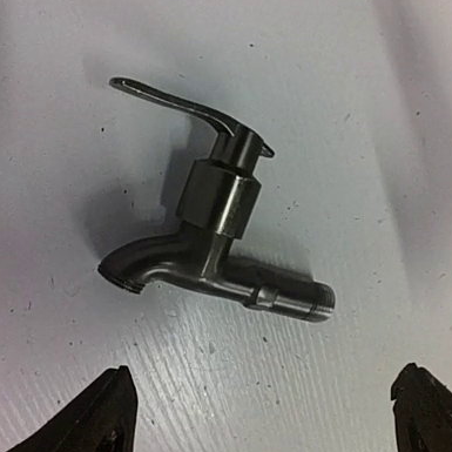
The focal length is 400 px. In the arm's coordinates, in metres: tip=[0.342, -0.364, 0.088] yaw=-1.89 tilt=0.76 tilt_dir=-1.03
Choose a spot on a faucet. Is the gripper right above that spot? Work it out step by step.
Faucet: at (216, 211)
Spot straight below the gripper: (172, 322)
Offset right in the image: about 0.010 m
Offset up in the image: about 0.047 m
Image right, in the arm's axes = (cos(yaw), sin(yaw)) = (cos(-1.89), sin(-1.89)) = (-0.314, -0.949)
Image up, in the arm's axes = (-sin(yaw), cos(yaw)) = (0.949, -0.314)
Move = offset right * image right + offset up * image up = 0.010 * (-0.314, -0.949) + 0.047 * (0.949, -0.314) = (0.041, -0.024) m
Target = tip + move = (0.342, -0.364) + (0.041, -0.024) = (0.383, -0.388) m
Length of the move = sqrt(0.041^2 + (-0.024)^2) = 0.048 m
Lined up (within 0.02 m)? 0.048 >= 0.02, so no
